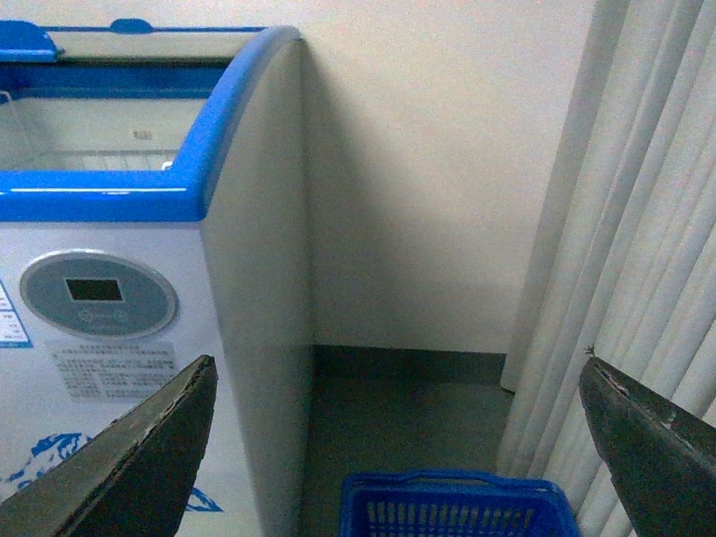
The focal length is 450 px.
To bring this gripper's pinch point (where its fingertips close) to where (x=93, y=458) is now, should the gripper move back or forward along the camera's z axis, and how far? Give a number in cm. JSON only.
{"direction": "back", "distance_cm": 3.3}

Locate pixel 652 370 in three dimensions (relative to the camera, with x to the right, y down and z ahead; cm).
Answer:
(32.7, 10.8, 49.0)

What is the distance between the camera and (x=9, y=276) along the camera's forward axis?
12.27 inches

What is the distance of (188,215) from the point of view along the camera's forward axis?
28.9cm

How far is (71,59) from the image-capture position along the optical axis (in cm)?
48.6

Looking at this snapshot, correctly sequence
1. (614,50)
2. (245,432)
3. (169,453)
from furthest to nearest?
(614,50), (245,432), (169,453)

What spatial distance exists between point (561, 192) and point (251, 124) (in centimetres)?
52.5

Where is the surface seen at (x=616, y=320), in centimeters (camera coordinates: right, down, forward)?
(32.9, 5.9, 56.3)

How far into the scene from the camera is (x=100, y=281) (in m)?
0.314

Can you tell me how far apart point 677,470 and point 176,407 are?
3.42 inches

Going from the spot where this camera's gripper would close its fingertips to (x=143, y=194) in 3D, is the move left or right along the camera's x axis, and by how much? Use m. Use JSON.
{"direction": "left", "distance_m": 0.144}

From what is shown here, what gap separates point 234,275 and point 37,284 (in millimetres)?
138

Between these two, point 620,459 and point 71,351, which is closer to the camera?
point 620,459

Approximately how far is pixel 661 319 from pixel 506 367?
0.580 meters

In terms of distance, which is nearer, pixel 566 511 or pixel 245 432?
pixel 245 432

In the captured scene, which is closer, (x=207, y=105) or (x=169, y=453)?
(x=169, y=453)

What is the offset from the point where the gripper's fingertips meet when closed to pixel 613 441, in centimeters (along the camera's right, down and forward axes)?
(4.3, 1.1, -1.2)

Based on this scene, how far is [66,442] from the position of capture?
0.410 m

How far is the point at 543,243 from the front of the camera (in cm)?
79.2

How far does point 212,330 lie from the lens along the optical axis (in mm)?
342

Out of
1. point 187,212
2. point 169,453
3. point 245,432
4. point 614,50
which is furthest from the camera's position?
point 614,50

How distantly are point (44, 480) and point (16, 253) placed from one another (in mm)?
306

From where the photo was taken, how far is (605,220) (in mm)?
569

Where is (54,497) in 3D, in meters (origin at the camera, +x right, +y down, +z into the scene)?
(-0.042, 0.031, 0.061)

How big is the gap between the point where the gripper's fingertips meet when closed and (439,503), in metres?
0.717

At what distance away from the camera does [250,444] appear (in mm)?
434

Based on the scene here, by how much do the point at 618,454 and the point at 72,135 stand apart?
0.902 meters
